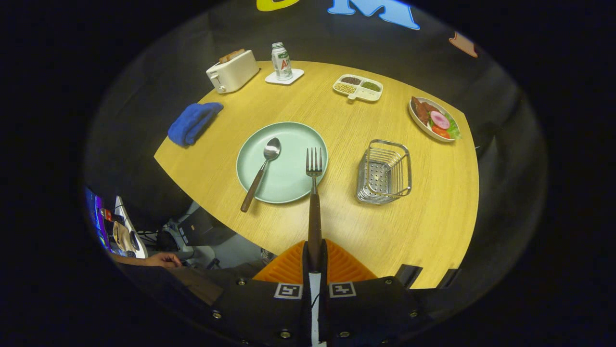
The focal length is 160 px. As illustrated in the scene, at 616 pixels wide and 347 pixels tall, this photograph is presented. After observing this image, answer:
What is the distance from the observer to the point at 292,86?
0.477m

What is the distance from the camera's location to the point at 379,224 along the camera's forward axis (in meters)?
0.284

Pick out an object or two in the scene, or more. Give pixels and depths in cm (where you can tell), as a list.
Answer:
- coaster [285, 77]: 47.5 cm
- green plate [288, 186]: 33.2 cm
- fork [314, 193]

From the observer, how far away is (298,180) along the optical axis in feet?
1.096

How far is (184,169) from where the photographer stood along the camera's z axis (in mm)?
383

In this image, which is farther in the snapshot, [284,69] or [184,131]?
[284,69]

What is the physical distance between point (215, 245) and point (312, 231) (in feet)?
4.539

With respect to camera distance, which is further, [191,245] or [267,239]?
[191,245]

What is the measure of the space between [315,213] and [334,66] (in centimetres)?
73.0

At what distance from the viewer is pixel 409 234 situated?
26.5 cm

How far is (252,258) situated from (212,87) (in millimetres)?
1357

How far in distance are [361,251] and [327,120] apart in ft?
1.216

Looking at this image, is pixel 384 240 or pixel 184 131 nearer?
pixel 384 240

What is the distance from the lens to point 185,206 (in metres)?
1.071

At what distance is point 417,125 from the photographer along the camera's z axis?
14.82 inches

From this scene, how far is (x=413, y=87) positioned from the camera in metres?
0.466

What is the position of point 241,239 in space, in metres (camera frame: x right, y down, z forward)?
(-0.576, 0.555, 1.102)

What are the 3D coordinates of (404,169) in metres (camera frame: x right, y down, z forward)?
(0.213, -0.028, 0.324)
